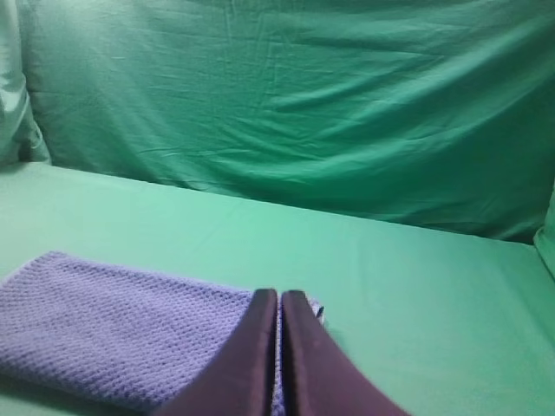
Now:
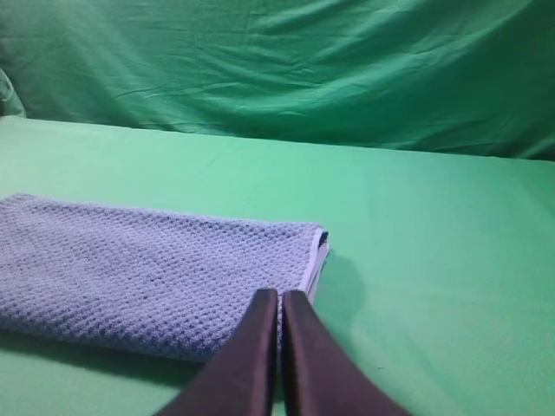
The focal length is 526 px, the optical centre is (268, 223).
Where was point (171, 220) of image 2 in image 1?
[186, 287]
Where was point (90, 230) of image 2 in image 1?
[115, 292]
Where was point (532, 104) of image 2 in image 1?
[511, 192]
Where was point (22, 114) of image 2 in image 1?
[47, 161]
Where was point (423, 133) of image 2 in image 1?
[413, 208]
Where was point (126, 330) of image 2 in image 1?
[147, 394]
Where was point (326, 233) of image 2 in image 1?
[322, 308]
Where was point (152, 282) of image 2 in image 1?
[169, 348]
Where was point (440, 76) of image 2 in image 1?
[431, 161]
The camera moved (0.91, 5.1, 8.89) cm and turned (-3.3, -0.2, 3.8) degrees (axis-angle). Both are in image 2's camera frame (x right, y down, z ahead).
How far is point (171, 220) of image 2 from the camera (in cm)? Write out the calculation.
Same point in image 1: (186, 287)
Lens distortion: small
With the camera's turn undone = (186, 287) rotated by (3.3, 0.2, -3.8) degrees = (192, 262)
Parallax in y = 262 − 220 = 42 px
Pixels from centre = 262 − 223 = 39 px
Depth = (focal length × move down − pixels from centre × move ahead) / parallax = (526 × 5.1 − 39 × 8.89) / 42 = (2682.6 − 346.71) / 42 = 2335.89 / 42 = 55.6 cm
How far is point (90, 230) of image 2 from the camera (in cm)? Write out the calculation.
Same point in image 1: (115, 292)
Lens distortion: small
With the camera's turn undone = (115, 292) rotated by (3.3, 0.2, -3.8) degrees = (122, 271)
Parallax in y = 271 − 230 = 41 px
Pixels from centre = 271 − 223 = 48 px
Depth = (focal length × move down − pixels from centre × move ahead) / parallax = (526 × 5.1 − 48 × 8.89) / 41 = (2682.6 − 426.72) / 41 = 2255.88 / 41 = 55.0 cm
